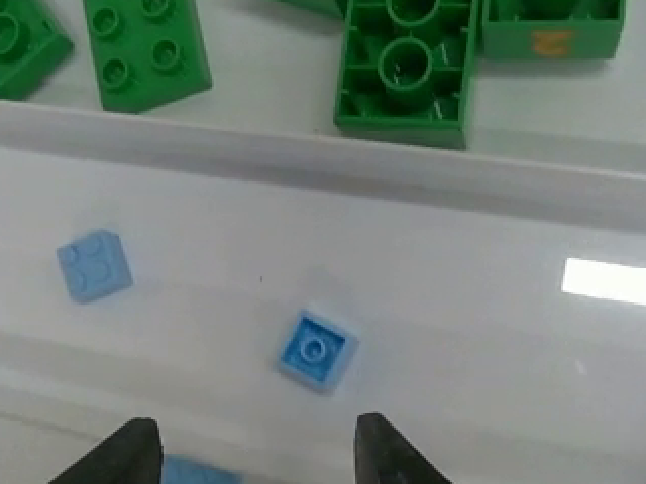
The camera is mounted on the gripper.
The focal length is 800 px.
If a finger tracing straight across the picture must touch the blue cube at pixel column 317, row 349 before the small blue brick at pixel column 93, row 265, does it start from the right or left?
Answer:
right
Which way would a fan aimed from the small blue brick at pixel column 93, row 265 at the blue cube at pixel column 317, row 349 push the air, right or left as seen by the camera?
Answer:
right
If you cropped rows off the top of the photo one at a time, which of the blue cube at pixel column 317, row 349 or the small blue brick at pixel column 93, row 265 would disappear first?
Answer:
the small blue brick
